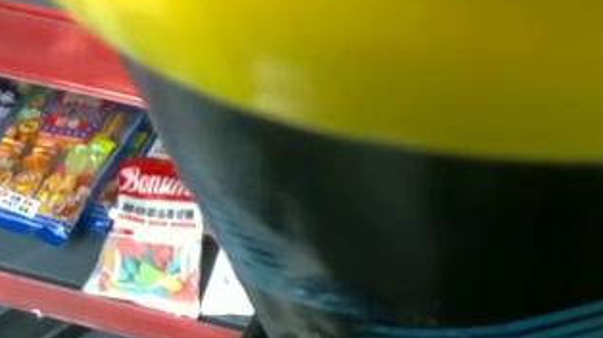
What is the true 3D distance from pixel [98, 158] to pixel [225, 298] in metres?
0.233 meters

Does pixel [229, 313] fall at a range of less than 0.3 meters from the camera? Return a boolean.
false

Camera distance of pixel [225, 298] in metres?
0.685 meters

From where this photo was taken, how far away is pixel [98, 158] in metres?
0.787 meters

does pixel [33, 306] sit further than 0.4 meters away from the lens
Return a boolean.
true

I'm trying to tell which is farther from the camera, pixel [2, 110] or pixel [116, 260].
pixel [2, 110]

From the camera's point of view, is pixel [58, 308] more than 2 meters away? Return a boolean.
false

